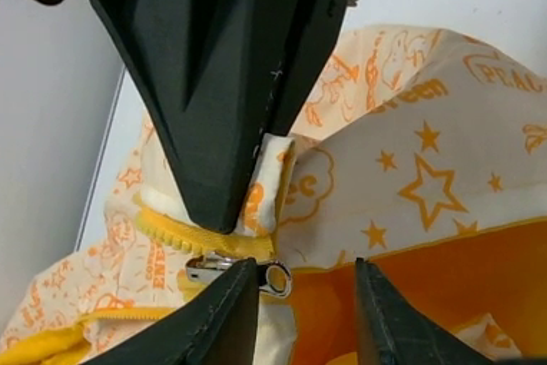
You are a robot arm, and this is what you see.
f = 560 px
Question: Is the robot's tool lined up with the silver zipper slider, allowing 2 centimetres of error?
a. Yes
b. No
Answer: a. Yes

